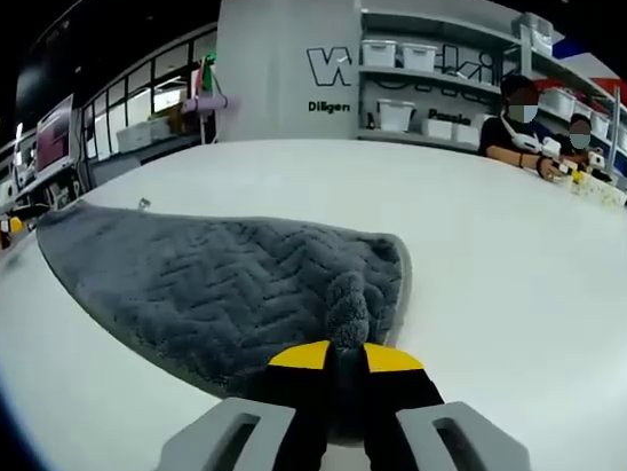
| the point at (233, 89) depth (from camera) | 2.3 m |
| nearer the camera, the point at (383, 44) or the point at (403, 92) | The point at (383, 44) |
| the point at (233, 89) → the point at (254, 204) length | 2.7 m |
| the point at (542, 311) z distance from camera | 0.1 m |
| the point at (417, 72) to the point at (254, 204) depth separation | 1.1 m |
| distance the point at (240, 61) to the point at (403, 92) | 1.8 m |
